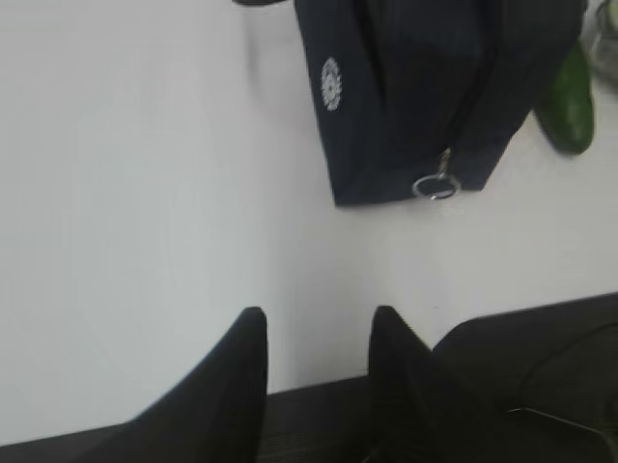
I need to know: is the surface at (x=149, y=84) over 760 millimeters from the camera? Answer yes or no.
no
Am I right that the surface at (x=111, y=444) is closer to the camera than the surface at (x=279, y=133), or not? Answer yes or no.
yes
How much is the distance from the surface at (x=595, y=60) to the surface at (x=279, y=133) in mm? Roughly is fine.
272 millimeters
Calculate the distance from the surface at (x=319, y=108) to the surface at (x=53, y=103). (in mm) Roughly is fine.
232 millimeters
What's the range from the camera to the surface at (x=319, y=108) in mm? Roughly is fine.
385 millimeters
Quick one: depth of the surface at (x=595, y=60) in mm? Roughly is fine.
402 millimeters
